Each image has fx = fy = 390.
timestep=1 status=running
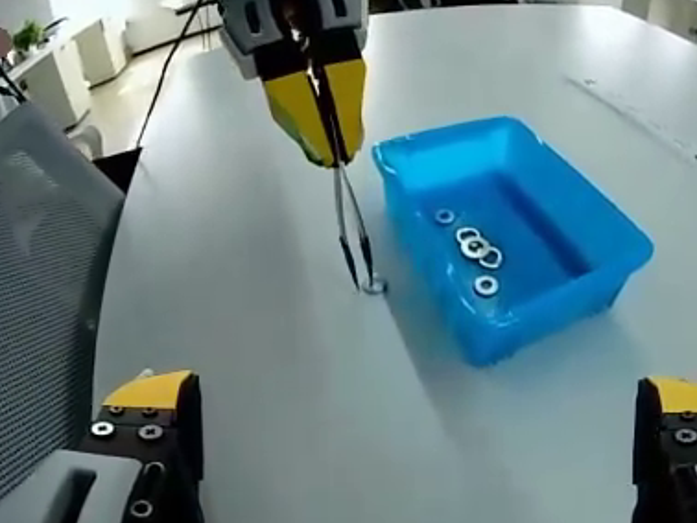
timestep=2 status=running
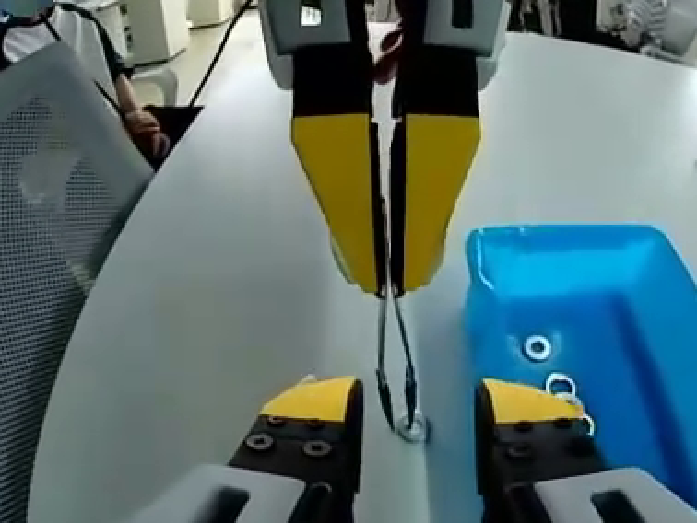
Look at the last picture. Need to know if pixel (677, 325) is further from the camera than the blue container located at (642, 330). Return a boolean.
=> False
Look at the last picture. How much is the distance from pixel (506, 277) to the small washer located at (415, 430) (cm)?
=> 9.3 centimetres
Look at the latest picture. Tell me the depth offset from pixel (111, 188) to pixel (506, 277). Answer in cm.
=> -9.2 centimetres
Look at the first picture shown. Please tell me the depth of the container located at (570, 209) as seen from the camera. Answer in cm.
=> 23.2 centimetres
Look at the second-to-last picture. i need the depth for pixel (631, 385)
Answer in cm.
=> 17.1 centimetres
